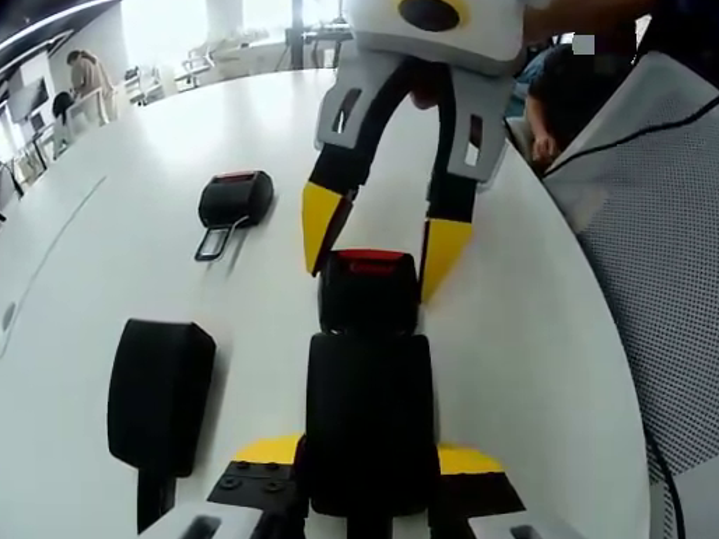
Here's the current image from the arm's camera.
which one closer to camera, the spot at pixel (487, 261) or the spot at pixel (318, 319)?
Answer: the spot at pixel (318, 319)
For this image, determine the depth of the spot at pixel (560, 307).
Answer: 15.7 cm
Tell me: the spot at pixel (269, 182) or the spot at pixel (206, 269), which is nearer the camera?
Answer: the spot at pixel (206, 269)
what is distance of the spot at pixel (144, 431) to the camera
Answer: 8.5 cm
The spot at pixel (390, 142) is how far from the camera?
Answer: 28.2 cm
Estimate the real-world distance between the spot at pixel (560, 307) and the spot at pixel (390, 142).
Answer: 21.9 cm
